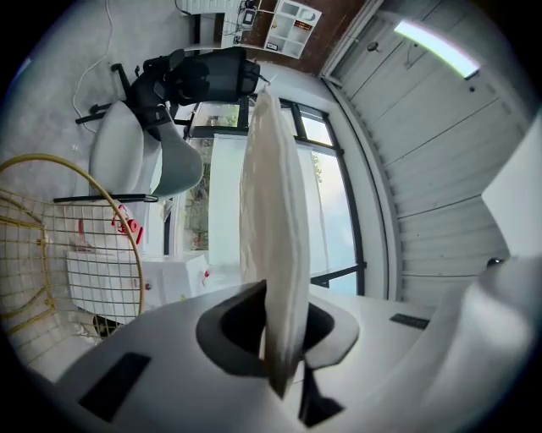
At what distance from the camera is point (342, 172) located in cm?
165.5

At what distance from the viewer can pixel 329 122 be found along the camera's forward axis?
6.143 ft

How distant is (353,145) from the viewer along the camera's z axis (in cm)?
145.9

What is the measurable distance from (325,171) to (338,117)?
106.1cm

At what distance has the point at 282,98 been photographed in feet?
5.291

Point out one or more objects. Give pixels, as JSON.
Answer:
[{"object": "cushion", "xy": [273, 219]}, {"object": "gold wire chair", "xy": [51, 245]}]

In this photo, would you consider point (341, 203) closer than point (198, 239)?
No

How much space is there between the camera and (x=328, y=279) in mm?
1245

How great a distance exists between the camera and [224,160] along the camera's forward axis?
1.253m

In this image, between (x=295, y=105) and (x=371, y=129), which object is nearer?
(x=371, y=129)

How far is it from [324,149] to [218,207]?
5.336ft

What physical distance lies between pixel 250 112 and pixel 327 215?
171.9 cm

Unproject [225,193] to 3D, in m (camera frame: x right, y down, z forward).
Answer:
(-0.439, -0.213, 1.198)

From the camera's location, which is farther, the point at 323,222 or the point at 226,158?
the point at 323,222

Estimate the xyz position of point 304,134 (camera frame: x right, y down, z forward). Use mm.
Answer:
(480, -1138, 1601)

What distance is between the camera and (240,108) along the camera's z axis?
138.8 centimetres

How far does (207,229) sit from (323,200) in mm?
1338

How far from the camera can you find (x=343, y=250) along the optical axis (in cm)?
147.0
